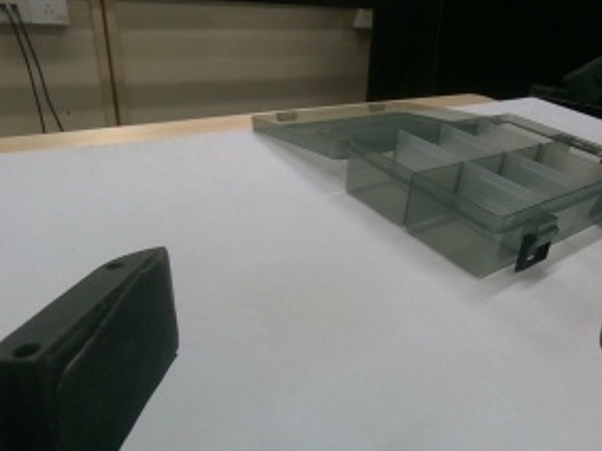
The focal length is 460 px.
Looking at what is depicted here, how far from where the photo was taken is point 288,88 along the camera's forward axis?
5.757ft

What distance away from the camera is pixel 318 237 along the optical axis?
0.281 m

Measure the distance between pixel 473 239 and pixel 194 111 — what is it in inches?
58.34

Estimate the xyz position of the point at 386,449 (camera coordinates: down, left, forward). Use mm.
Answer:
(80, -30, 160)

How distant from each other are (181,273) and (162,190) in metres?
0.096

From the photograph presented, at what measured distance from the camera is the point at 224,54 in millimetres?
1565

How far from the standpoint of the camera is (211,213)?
0.978 ft

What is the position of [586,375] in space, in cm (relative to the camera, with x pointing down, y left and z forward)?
(6.8, -12.8, 19.5)

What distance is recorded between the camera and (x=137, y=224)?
281 mm

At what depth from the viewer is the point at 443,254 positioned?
271mm

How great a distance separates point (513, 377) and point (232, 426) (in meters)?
0.120

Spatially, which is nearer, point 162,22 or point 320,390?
point 320,390

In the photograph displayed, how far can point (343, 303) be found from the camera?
230mm

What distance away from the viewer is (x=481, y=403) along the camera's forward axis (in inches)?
7.07

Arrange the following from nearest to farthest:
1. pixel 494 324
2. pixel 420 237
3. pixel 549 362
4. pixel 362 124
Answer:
pixel 549 362, pixel 494 324, pixel 420 237, pixel 362 124

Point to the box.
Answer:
[483,194]

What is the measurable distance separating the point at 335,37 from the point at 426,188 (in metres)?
1.647

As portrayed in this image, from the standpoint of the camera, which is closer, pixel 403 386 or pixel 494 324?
pixel 403 386
